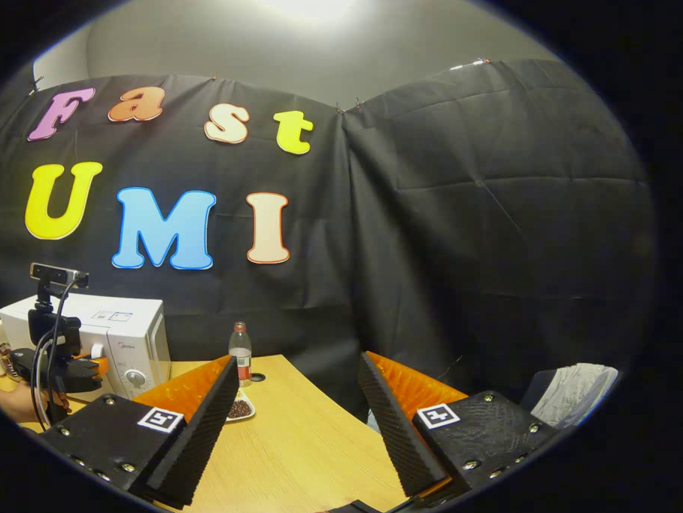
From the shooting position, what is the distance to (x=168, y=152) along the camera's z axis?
1.957ft

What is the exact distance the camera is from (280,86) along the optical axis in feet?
2.994

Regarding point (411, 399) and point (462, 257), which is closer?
point (411, 399)

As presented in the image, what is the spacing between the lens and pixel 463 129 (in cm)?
63.1

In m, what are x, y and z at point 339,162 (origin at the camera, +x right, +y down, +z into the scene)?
(0.006, -0.486, 1.030)

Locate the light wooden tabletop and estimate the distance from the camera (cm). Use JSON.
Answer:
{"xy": [293, 441], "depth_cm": 33.5}

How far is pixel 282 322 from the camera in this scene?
33.78 inches

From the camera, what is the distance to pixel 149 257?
1.855 feet

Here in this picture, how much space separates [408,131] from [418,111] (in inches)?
4.31

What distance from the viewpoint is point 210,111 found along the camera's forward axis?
687 millimetres

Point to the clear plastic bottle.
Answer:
(241, 350)

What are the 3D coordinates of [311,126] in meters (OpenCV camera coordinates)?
(-0.113, -0.712, 1.002)

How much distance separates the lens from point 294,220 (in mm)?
914

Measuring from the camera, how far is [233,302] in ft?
2.441

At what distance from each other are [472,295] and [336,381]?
666mm

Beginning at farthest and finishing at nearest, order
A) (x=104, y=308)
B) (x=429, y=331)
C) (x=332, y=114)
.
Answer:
(x=332, y=114) → (x=429, y=331) → (x=104, y=308)

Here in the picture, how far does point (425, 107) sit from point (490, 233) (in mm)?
582

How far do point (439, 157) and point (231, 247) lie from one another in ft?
2.623

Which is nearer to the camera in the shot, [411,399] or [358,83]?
[411,399]
